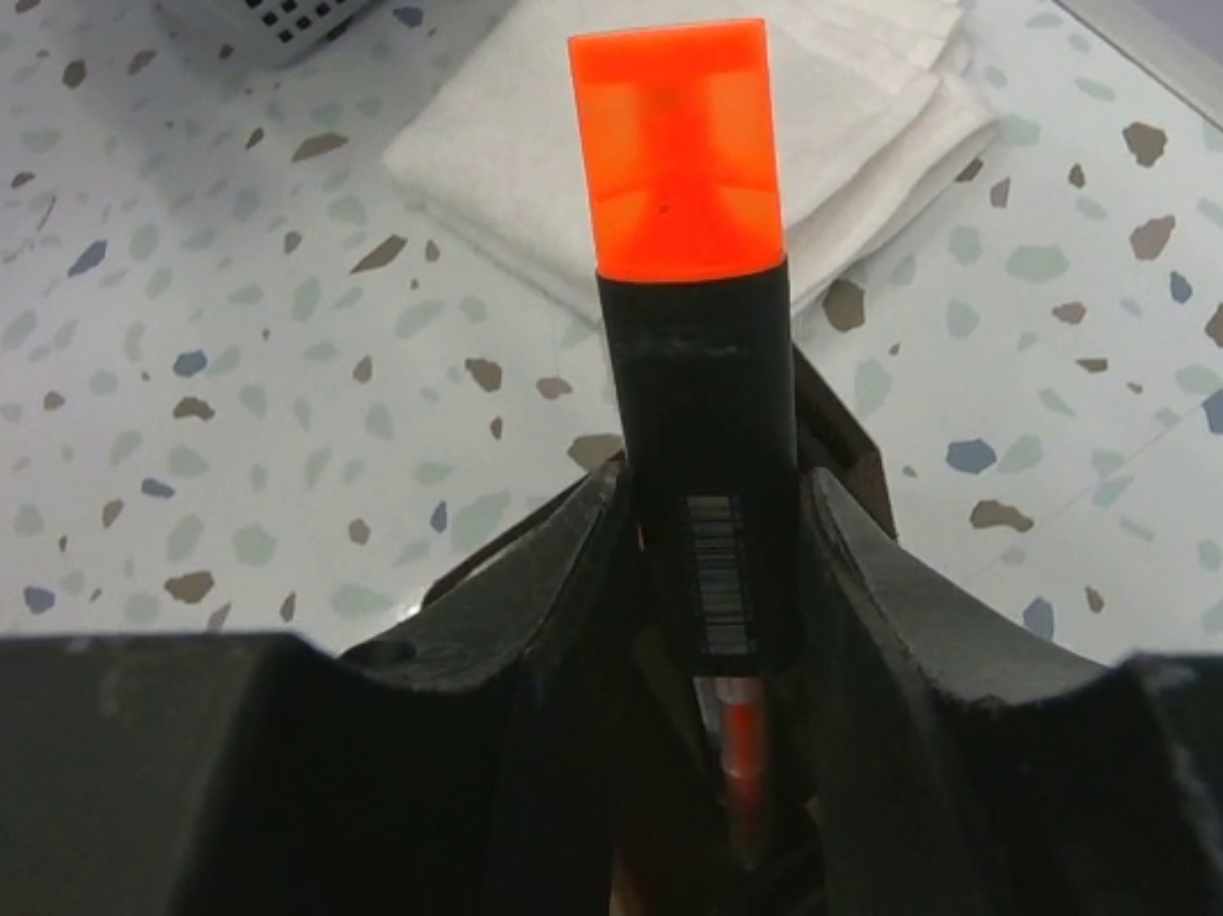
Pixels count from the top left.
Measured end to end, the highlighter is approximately 9.8cm.
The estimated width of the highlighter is 2.6cm.
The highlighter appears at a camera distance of 11.6cm.
